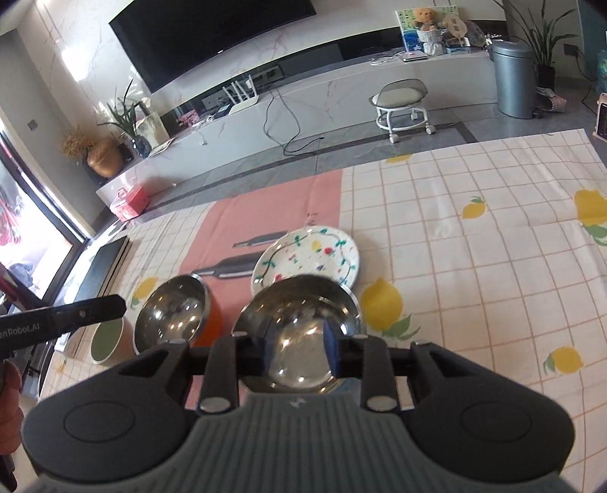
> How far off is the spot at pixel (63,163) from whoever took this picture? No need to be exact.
1.8 m.
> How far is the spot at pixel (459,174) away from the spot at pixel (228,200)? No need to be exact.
0.5 m.
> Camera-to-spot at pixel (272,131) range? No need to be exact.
1.6 m.
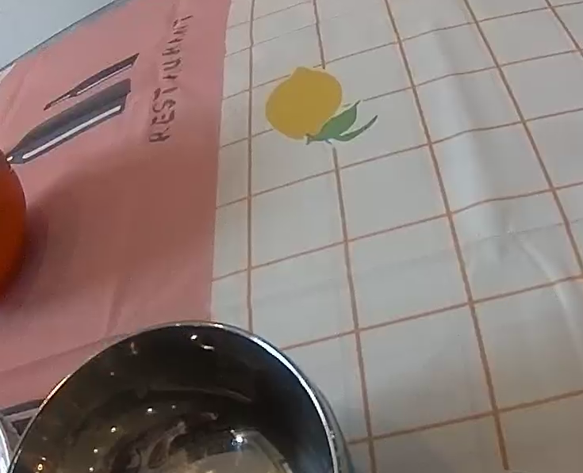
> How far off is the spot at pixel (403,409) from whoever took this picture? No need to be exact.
0.2 m.
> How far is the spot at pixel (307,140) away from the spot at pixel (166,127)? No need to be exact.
0.1 m.
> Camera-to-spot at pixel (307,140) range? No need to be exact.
0.3 m.
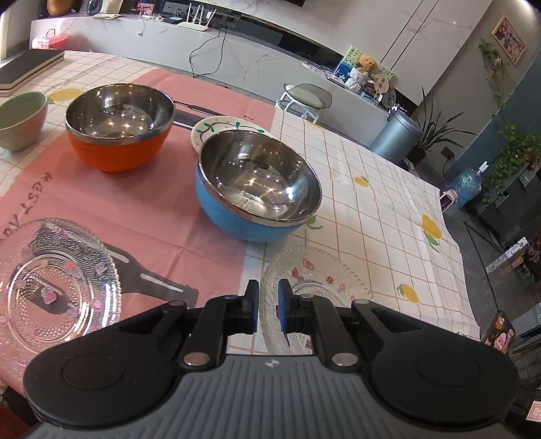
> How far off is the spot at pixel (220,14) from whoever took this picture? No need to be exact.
1.3 m.
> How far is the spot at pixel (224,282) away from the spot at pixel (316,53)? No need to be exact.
1.9 m.
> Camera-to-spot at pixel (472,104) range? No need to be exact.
1.5 m.
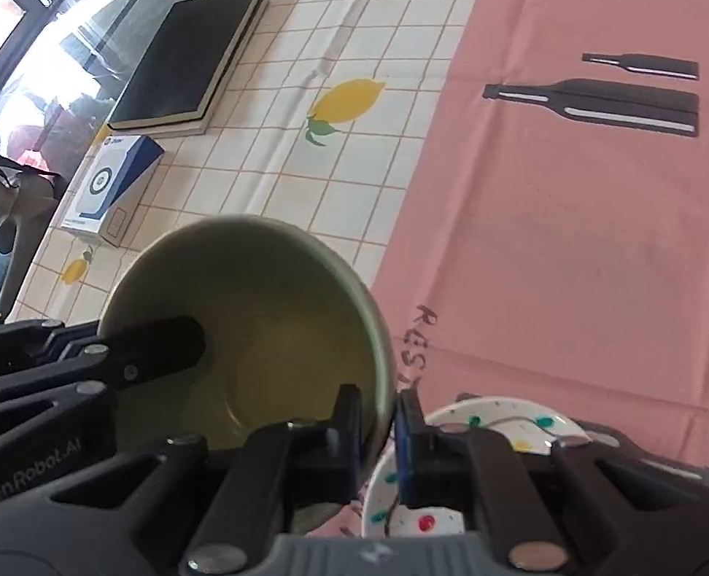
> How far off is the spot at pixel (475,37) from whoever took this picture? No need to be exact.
0.5 m.
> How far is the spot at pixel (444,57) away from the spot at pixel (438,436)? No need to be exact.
0.4 m.
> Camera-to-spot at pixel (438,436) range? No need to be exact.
0.1 m.
